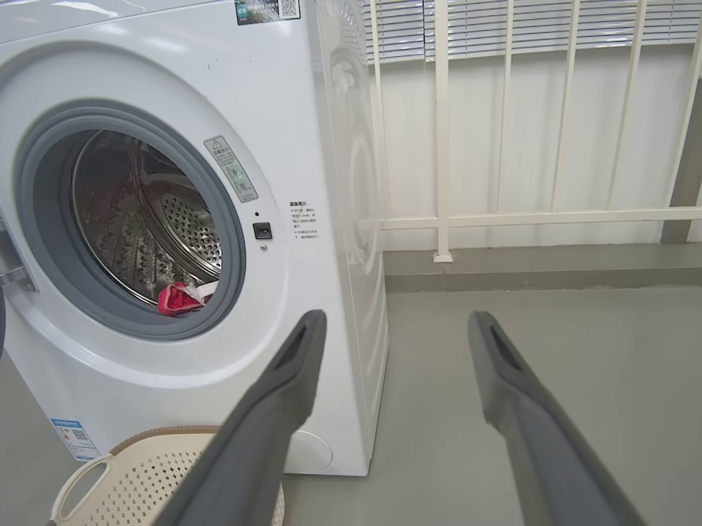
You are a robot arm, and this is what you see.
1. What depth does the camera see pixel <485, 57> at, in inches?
50.7 inches, roughly.
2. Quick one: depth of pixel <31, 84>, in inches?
Its depth is about 18.8 inches.
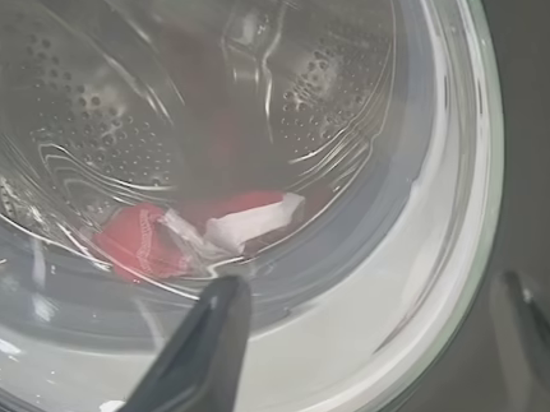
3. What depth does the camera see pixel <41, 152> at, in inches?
16.1 inches, roughly.
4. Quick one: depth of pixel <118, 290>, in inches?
Its depth is about 16.3 inches.
